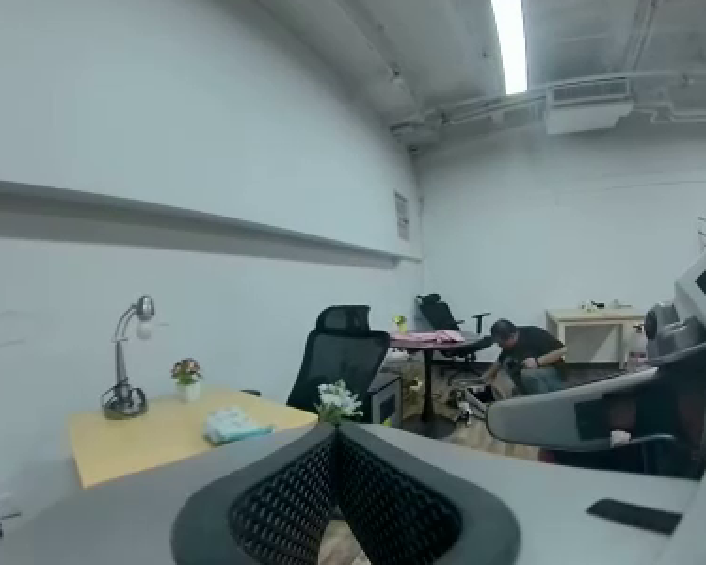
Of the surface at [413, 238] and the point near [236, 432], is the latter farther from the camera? No.
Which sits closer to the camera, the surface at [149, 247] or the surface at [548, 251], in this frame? The surface at [149, 247].
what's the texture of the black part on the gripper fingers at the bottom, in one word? perforated
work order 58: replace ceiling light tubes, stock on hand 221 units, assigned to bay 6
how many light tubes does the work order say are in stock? 221 units
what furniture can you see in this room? there are some black office chairs, a few desks and a round table.
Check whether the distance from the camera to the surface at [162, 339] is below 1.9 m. Yes.
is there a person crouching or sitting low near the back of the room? yes, someone in a dark top is down low near the back.
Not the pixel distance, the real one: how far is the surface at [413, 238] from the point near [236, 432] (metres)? 3.2 m.
